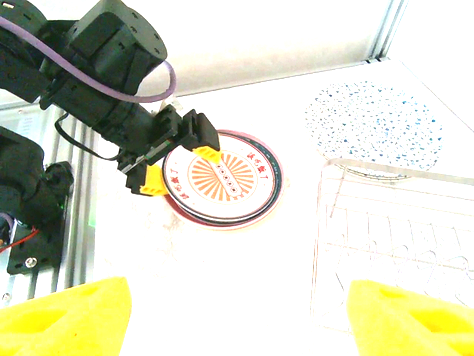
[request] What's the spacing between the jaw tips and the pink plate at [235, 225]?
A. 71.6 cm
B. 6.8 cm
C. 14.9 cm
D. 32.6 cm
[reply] D
